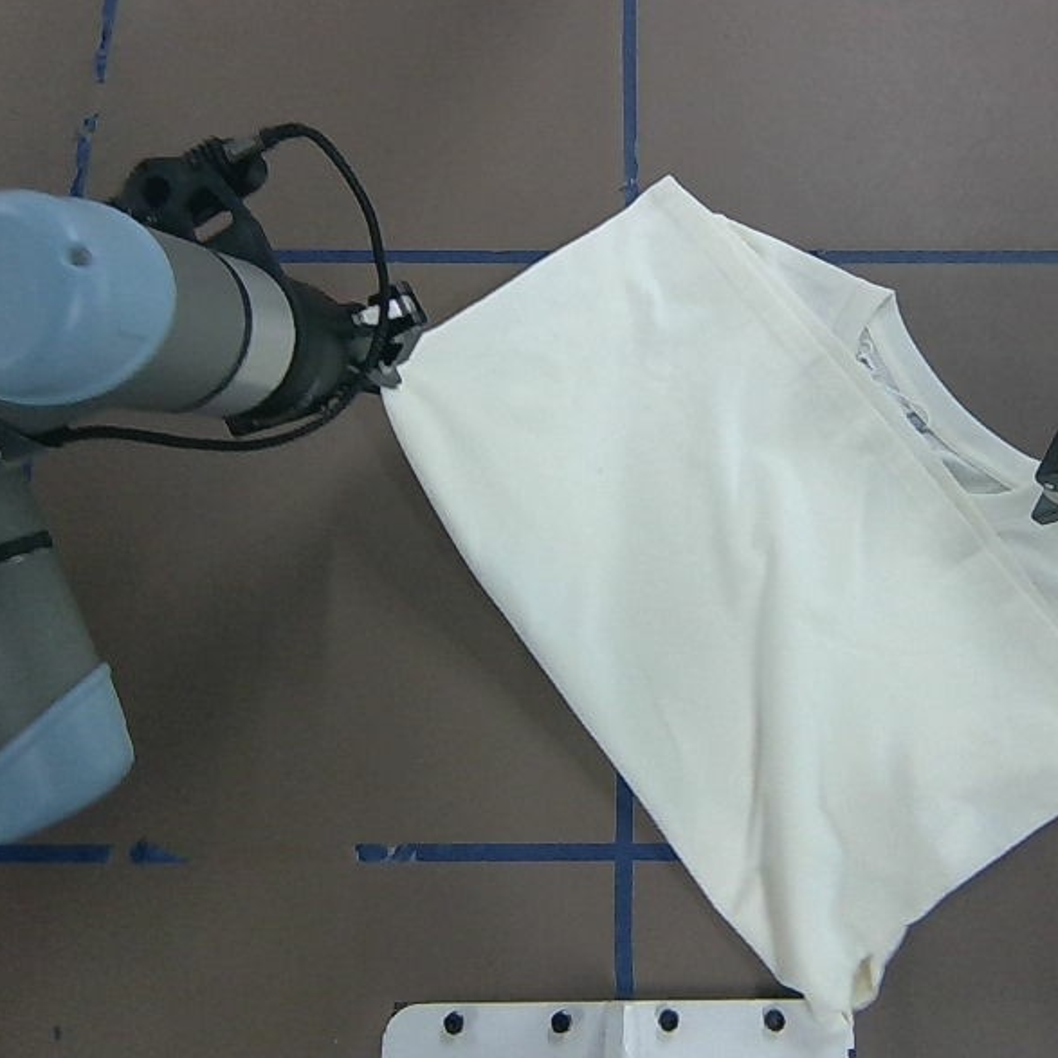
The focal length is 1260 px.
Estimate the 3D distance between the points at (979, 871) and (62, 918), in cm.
54.0
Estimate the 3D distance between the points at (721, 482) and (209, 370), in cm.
38.6
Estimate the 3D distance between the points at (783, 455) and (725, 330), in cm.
9.6
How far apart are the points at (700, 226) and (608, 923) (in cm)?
46.2
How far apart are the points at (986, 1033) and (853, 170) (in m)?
0.576
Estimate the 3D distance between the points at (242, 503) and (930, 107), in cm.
57.0
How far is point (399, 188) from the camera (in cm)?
92.0
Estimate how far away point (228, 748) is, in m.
0.775
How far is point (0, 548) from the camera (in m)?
0.491
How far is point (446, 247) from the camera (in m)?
0.899
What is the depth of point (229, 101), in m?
0.939
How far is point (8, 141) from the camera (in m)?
0.931
